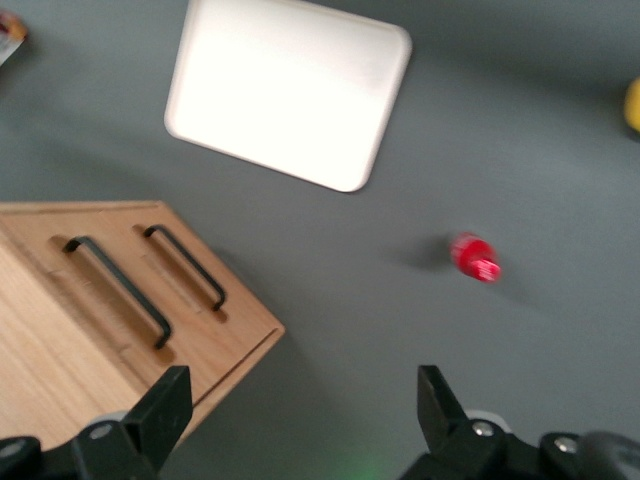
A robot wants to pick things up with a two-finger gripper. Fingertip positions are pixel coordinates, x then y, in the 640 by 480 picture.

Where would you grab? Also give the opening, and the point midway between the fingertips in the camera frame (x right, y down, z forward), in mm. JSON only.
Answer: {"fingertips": [[477, 234], [482, 293]], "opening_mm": 74, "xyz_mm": [193, 30, 476]}

